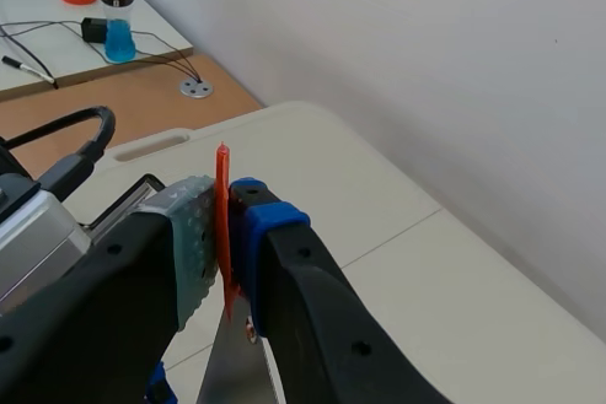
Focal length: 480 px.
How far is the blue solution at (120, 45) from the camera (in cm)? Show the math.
True span ~ 9.3 cm
Edge pixels: (120, 20), (120, 62)
Span in pixels = 62 - 20 = 42 px
Distance from the camera = focal length * true span / span in pixels = 480 * 9.3 / 42 = 106.3 cm
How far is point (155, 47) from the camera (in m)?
1.173
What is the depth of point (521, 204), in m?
0.681
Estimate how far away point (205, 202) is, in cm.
11.7
